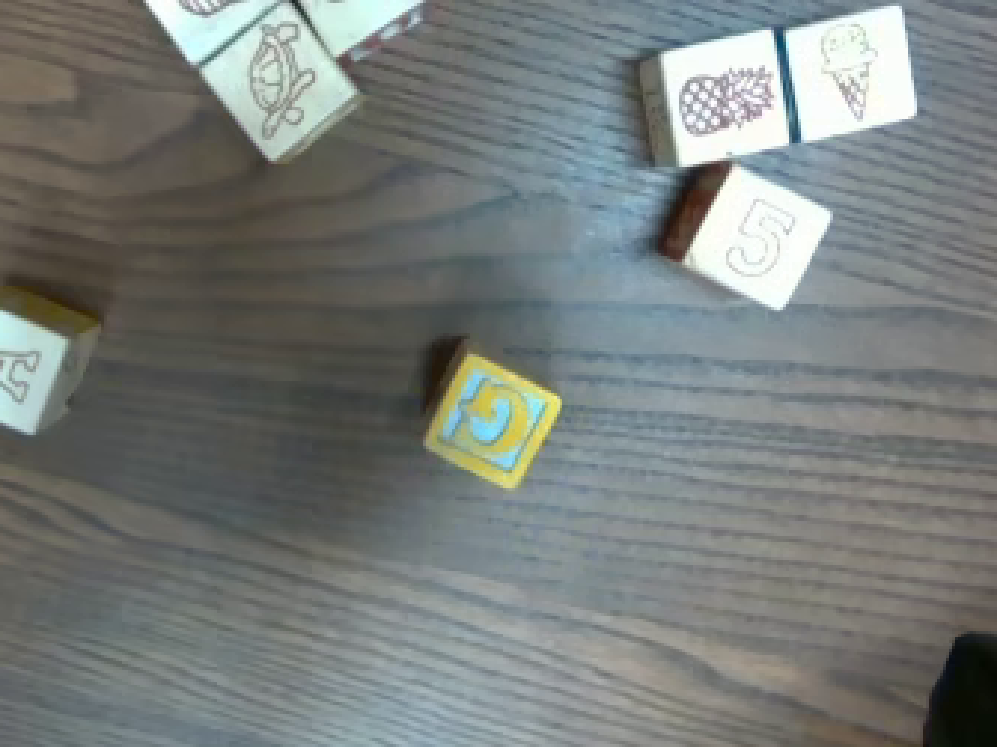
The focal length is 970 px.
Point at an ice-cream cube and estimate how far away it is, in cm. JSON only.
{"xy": [852, 72], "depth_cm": 24.7}
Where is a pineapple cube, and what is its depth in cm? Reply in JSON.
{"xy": [715, 102], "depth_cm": 24.9}
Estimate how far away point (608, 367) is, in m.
0.293
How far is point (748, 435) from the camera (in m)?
0.295
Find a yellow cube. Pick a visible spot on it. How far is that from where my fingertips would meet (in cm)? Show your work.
Where the fingertips would meet: at (402, 691), depth ≈ 9.5 cm
Yellow cube: at (492, 412), depth ≈ 26.5 cm
Forward = object depth − fingertip depth = 26.5 − 9.5 = 17.0 cm
Right of the fingertips ≈ 2.3 cm
Down from the fingertips ≈ -1.6 cm
Total distance = √(forward² + right² + down²) = √(17.0² + 2.3² + (-1.6)²) = 17.2 cm
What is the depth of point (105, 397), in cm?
29.8
